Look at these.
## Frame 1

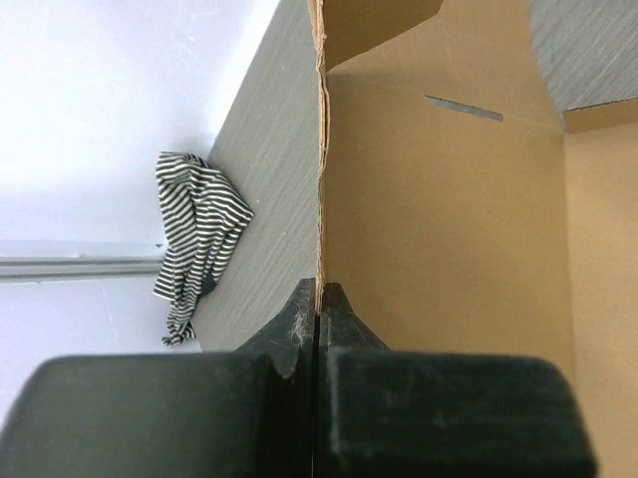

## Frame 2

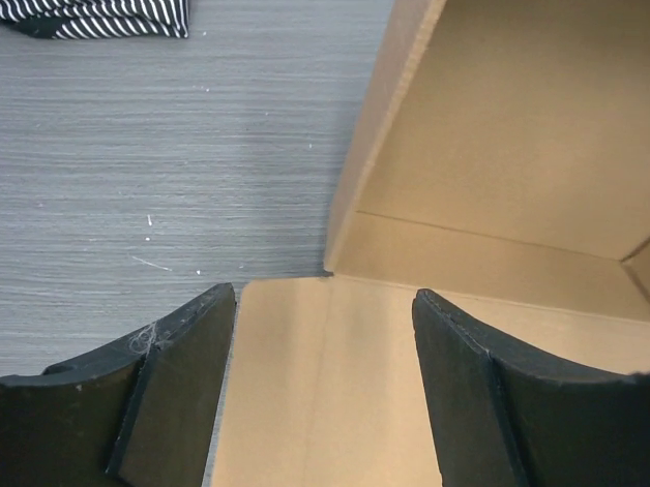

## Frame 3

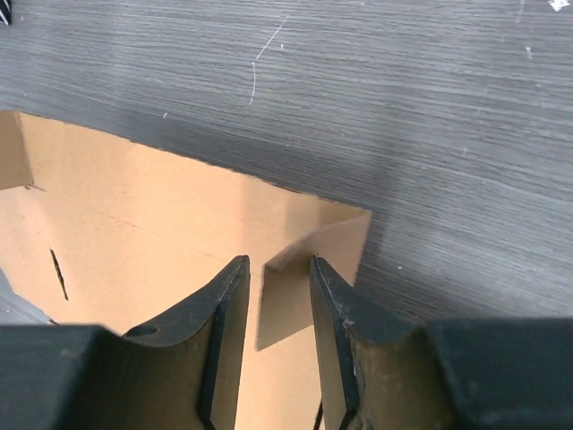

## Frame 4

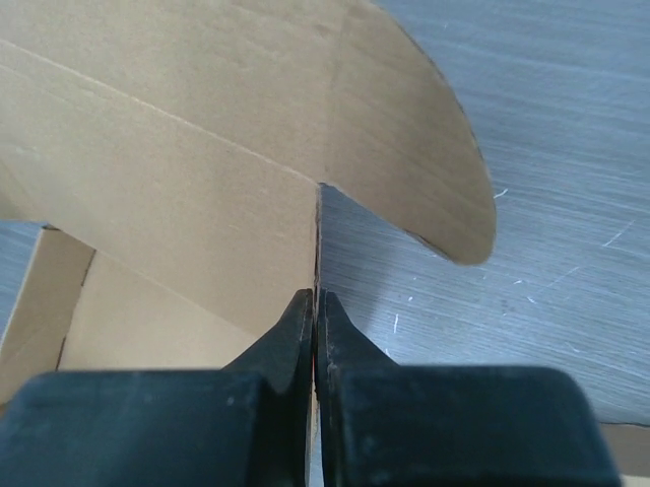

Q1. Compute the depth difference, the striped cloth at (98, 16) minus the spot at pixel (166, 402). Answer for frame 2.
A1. 31.9 centimeters

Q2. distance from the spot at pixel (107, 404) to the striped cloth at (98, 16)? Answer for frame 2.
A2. 46.9 centimeters

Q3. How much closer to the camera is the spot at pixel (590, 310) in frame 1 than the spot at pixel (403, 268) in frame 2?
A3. 6.6 centimeters

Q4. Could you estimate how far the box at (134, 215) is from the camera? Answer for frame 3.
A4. 23.2 centimeters

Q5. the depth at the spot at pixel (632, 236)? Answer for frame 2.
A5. 31.3 centimeters

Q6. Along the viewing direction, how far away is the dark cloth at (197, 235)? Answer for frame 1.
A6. 57.1 centimeters

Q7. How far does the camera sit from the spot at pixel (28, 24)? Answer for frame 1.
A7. 42.1 centimeters

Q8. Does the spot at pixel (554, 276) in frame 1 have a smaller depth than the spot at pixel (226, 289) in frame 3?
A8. no

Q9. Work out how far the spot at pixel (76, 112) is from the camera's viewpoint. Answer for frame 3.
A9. 32.9 centimeters

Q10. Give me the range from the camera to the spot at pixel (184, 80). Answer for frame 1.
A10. 54.5 centimeters

